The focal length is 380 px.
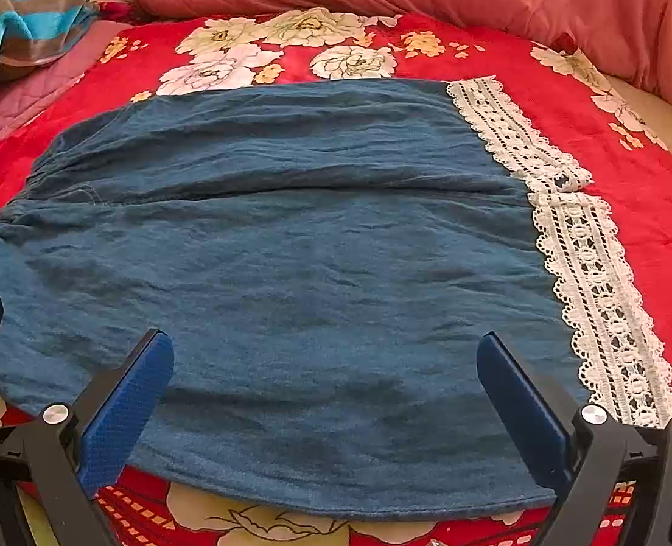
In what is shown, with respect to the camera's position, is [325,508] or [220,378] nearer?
[325,508]

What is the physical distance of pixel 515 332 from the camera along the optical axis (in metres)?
0.177

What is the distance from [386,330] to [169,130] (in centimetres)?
24.8

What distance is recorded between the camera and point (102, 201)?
25.1 centimetres

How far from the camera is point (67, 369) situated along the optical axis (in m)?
0.163

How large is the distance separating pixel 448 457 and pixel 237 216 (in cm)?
18.6

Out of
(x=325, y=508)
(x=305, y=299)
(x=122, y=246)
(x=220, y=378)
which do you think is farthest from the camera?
(x=122, y=246)

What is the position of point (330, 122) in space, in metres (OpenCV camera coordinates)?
(-0.004, -0.133, 0.311)

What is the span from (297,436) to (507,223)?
7.24 inches

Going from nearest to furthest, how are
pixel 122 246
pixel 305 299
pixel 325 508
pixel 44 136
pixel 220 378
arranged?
pixel 325 508, pixel 220 378, pixel 305 299, pixel 122 246, pixel 44 136

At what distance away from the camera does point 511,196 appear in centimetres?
24.0

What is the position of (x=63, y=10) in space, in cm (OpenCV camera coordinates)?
(-52.3, -48.2, 43.3)

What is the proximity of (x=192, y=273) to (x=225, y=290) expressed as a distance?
0.026 meters

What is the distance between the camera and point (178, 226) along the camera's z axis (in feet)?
0.751

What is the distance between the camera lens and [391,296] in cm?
19.7

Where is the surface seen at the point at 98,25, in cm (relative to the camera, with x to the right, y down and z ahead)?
(-50.4, -50.8, 54.0)

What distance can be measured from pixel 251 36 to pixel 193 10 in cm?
26.0

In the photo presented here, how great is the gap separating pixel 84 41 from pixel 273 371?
757 mm

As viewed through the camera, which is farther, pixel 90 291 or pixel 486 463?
pixel 90 291

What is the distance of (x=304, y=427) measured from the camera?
151mm

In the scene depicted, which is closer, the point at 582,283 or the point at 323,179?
the point at 582,283

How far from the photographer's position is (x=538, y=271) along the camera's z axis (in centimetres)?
20.7

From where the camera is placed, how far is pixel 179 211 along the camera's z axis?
0.775ft
